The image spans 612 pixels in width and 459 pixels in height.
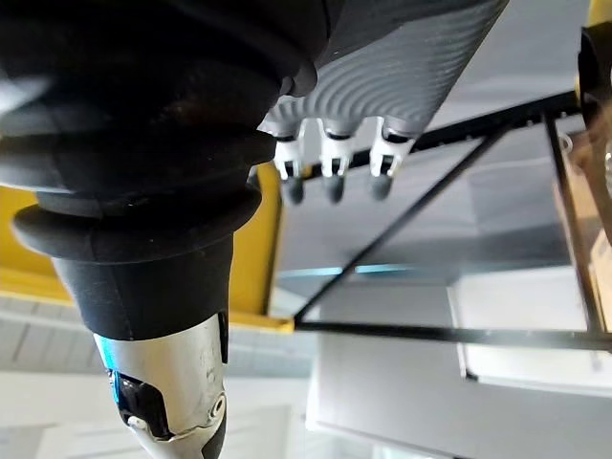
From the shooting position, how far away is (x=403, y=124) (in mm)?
147

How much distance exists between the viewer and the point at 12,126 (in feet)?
0.17

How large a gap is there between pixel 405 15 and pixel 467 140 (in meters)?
0.71

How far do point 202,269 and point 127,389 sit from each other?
0.05 metres

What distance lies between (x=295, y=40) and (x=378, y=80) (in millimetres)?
75

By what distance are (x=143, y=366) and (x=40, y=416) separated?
212.9 centimetres

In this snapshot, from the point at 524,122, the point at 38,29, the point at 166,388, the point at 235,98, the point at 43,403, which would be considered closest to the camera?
the point at 38,29

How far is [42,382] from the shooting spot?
1.54m

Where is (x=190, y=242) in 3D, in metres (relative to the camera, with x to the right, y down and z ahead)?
(-0.024, 0.000, 0.064)

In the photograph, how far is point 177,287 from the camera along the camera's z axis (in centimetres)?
7.2

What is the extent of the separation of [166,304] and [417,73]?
12.8 cm

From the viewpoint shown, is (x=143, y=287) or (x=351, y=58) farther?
(x=351, y=58)

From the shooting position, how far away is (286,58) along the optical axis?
66 mm

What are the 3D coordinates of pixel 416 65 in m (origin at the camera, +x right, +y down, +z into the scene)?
(0.047, -0.071, 0.117)

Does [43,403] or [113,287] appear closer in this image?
[113,287]

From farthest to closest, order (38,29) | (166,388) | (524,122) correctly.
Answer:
(524,122)
(166,388)
(38,29)

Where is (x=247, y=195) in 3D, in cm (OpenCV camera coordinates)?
(-1.4, -1.2, 7.6)

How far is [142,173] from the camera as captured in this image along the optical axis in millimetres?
54

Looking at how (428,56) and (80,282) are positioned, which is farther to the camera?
(428,56)

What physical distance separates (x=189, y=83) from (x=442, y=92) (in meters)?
0.12

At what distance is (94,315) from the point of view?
7.1 cm

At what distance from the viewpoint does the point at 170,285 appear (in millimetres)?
71

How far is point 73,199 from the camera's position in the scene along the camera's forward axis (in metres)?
0.06
